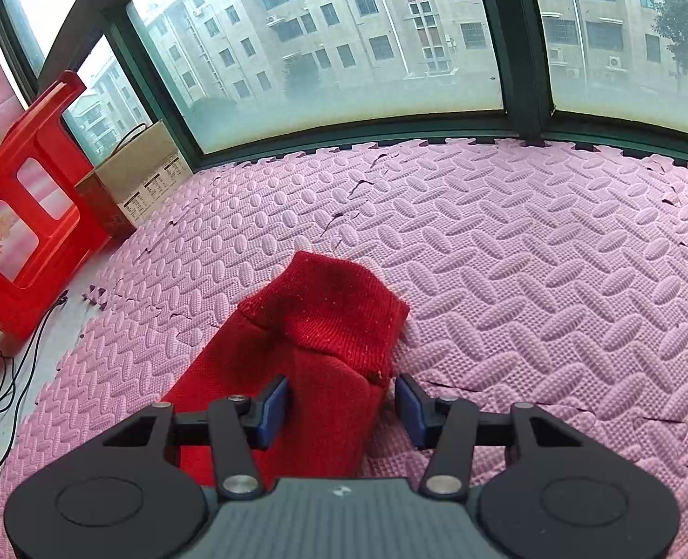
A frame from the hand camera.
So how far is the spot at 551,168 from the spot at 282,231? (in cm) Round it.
25 centimeters
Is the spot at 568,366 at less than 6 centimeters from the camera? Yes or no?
no
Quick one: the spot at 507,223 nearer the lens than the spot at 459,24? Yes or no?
yes
